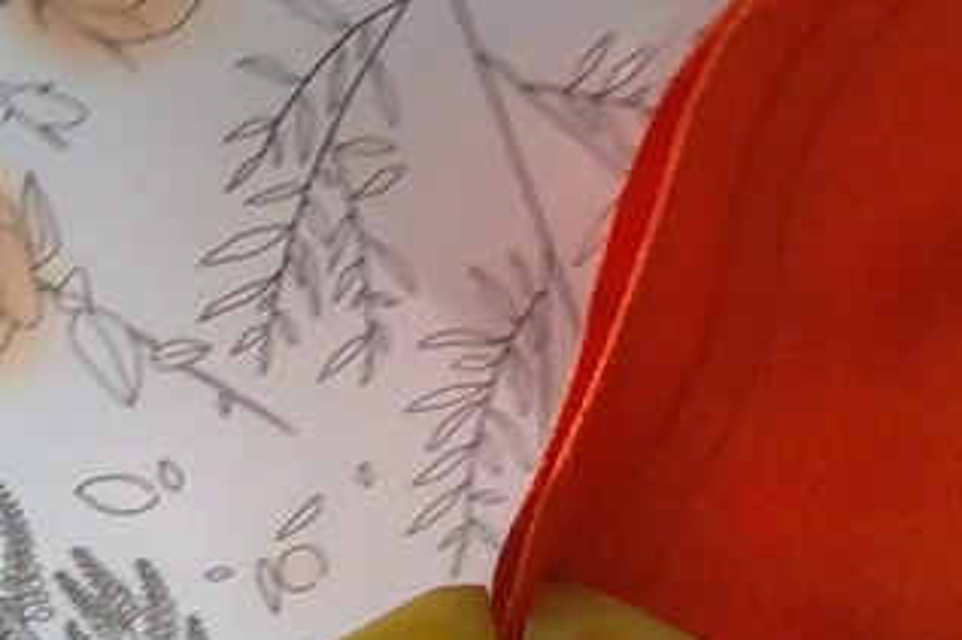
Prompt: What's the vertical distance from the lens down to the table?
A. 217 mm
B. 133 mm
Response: B

